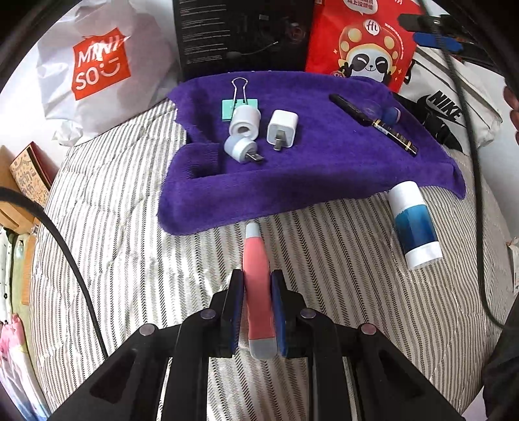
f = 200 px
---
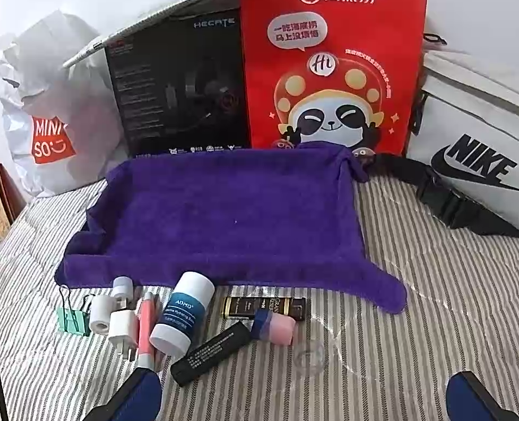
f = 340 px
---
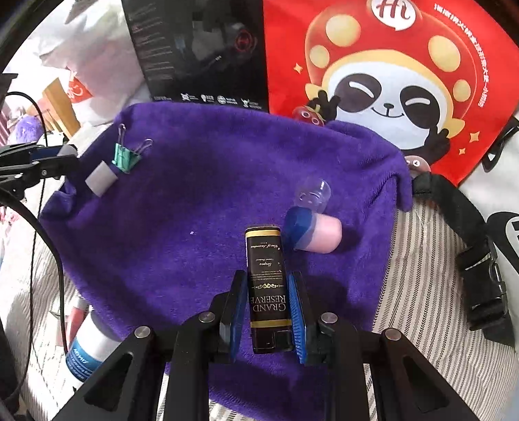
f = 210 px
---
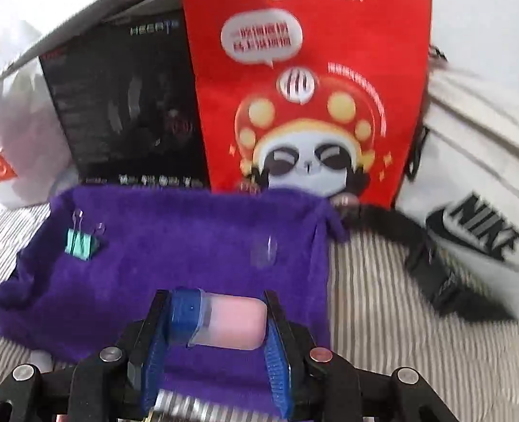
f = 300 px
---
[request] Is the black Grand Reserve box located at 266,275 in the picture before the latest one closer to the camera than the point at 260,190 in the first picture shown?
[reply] Yes.
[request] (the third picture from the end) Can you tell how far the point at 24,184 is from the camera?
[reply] 527 mm.
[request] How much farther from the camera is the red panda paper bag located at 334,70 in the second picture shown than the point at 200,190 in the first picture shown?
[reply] 285 mm.
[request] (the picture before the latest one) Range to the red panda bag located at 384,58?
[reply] 108 mm.
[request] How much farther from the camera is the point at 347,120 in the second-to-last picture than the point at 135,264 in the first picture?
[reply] 30 mm.
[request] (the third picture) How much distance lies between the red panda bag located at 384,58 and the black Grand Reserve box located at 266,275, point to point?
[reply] 177 mm.
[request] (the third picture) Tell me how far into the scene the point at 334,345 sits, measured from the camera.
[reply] 57 mm.
